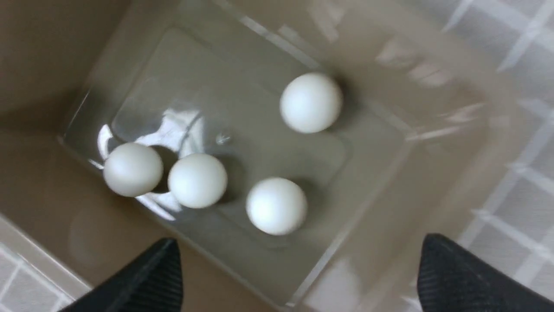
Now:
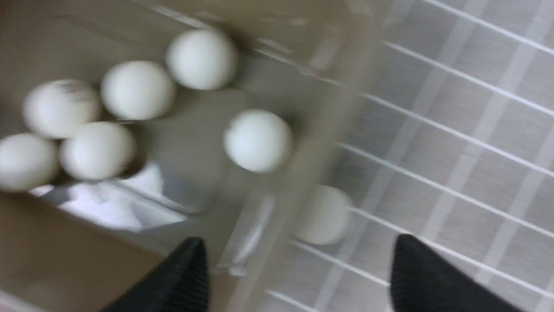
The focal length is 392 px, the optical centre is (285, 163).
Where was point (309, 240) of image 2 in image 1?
hidden
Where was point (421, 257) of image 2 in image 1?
on the gripper
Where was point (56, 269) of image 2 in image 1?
hidden
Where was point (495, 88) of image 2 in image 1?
out of view
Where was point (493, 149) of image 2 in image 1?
out of view
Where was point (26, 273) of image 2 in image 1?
hidden
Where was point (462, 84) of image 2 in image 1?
out of view
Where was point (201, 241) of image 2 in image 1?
on the gripper
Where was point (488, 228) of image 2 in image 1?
out of view
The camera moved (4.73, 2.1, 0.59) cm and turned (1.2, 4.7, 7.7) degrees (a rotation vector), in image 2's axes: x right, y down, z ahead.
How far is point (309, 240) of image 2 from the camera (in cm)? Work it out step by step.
Match in image 1: hidden, so can't triangulate
Depth by eye ≈ 26.1 cm
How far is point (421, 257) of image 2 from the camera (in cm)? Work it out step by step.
Match in image 1: it moves with the camera, so can't triangulate
Depth by eye ≈ 9.8 cm
